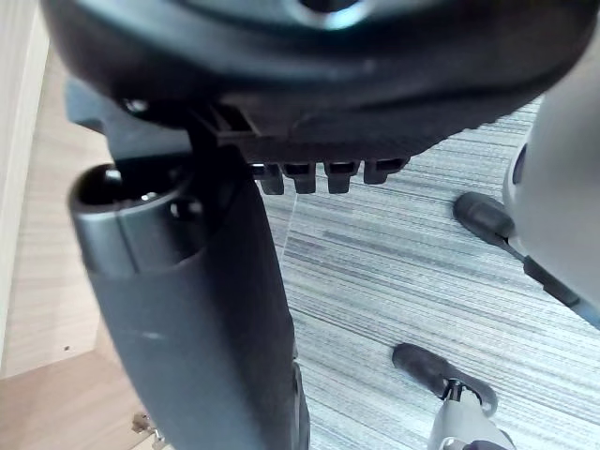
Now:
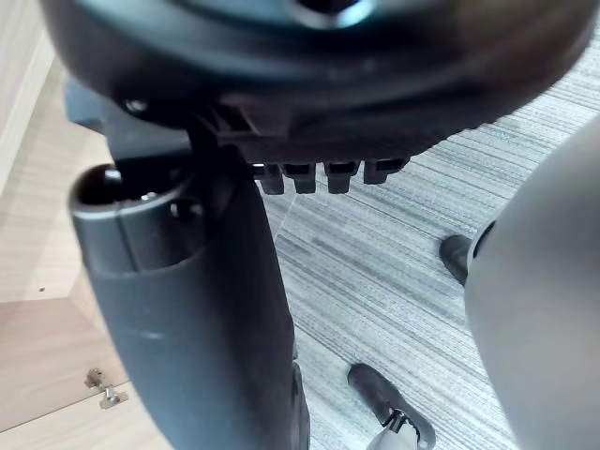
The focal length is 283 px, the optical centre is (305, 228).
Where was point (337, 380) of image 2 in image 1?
[383, 365]
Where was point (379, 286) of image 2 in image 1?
[401, 263]
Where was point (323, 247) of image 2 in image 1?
[336, 238]
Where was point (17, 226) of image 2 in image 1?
[29, 289]
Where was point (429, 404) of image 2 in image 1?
[481, 367]
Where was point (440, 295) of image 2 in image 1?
[464, 256]
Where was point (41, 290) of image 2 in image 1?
[66, 348]
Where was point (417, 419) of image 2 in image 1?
[474, 384]
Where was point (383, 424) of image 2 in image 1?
[442, 397]
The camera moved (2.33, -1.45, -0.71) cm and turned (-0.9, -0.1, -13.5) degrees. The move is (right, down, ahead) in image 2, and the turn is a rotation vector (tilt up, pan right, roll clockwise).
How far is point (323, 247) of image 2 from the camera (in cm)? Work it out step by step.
Same point in image 1: (336, 238)
Lens distortion: small
With the camera's turn undone = (336, 238) rotated by (0.9, 0.1, 13.5) degrees = (334, 241)
Shift in x = 334 − 323 = 11 px
Pixels from centre = 334 − 305 = 29 px
Depth = (focal length × move right − pixels from centre × move ahead) / shift = (283 × 2.33 − 29 × (-0.71)) / 11 = (659.39 − (-20.59)) / 11 = 679.98 / 11 = 61.8 cm
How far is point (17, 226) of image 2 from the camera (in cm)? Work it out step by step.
Same point in image 1: (29, 289)
Lens distortion: small
With the camera's turn undone = (29, 289) rotated by (0.9, 0.1, 13.5) degrees = (24, 219)
Shift in x = 24 − 17 = 7 px, too small to triangulate
Depth ≈ 58.7 cm
